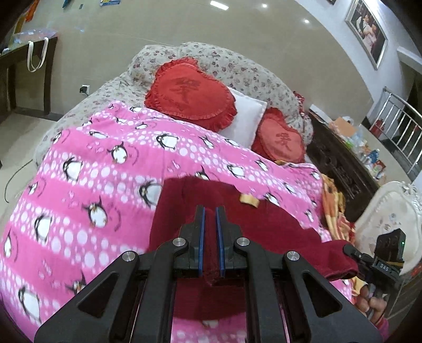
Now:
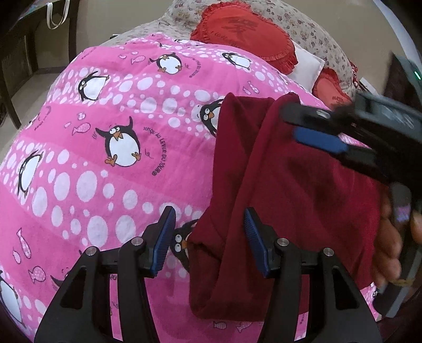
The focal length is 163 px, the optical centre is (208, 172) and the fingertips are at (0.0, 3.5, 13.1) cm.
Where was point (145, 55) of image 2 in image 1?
[104, 145]
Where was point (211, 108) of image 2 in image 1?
[145, 187]
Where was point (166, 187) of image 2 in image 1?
[122, 237]
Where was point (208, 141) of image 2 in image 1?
[144, 208]
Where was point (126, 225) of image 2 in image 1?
[104, 256]
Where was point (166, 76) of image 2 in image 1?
[117, 166]
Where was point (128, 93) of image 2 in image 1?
[96, 178]
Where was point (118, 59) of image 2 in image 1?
[87, 149]
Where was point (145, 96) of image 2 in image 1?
[106, 181]
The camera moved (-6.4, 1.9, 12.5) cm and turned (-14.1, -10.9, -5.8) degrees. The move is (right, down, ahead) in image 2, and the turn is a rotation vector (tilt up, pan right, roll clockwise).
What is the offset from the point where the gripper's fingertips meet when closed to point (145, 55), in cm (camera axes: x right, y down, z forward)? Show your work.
In image 1: (104, 145)
Lens distortion: too large to triangulate
Depth by eye ≈ 17.5 cm
Right of the camera ≈ -9.1 cm
Down from the camera ≈ -16.9 cm
Offset = (right, down, depth) − fingertips = (-9.1, -16.9, 17.5) − (0.0, 3.5, 13.1) = (-9.1, -20.4, 4.4) cm
Between the fingers? no
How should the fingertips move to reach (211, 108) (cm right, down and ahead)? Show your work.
In image 1: (145, 187)
Lens distortion: too large to triangulate
Depth by eye ≈ 17.9 cm
Right of the camera ≈ 0.3 cm
Down from the camera ≈ -7.5 cm
Offset = (right, down, depth) − fingertips = (0.3, -7.5, 17.9) − (0.0, 3.5, 13.1) = (0.3, -11.0, 4.8) cm
Between the fingers? no
